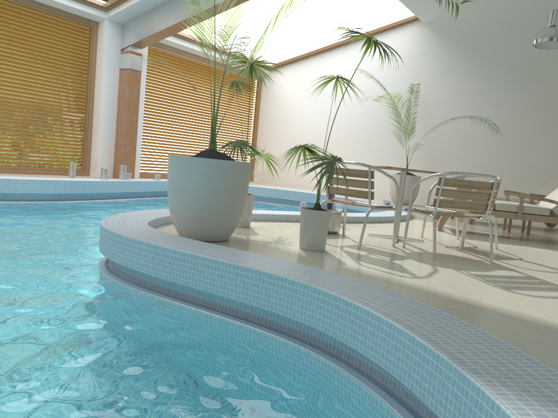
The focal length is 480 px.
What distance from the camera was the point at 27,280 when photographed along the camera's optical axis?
3.16 meters

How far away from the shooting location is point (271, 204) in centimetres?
1024

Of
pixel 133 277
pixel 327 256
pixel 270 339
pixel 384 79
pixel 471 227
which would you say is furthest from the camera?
pixel 384 79

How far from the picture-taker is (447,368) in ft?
5.24

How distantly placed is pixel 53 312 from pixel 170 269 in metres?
0.69

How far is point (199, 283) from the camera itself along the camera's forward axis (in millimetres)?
2873

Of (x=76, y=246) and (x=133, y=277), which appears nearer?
(x=133, y=277)

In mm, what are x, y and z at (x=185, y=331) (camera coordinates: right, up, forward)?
(-490, -644, 2534)

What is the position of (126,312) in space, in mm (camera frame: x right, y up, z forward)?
(-863, -588, 2738)

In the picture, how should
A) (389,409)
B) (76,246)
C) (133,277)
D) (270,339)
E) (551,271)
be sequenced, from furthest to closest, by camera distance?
(76,246) > (551,271) > (133,277) > (270,339) > (389,409)

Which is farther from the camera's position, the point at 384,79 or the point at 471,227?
the point at 384,79

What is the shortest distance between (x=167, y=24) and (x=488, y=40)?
6.71 meters

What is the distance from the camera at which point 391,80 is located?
1161cm

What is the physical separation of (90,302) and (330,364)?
58.0 inches

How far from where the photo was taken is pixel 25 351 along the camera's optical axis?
6.93 feet

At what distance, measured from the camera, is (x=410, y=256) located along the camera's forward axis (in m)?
4.01

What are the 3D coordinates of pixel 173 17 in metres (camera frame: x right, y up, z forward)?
(-1.90, 3.46, 8.73)

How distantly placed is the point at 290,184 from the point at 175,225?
9.65 metres

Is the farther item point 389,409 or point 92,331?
point 92,331

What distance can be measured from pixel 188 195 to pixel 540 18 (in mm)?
9405

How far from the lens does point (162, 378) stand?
6.52 feet

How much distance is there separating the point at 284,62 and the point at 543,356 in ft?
39.9

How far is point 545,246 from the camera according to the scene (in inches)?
217
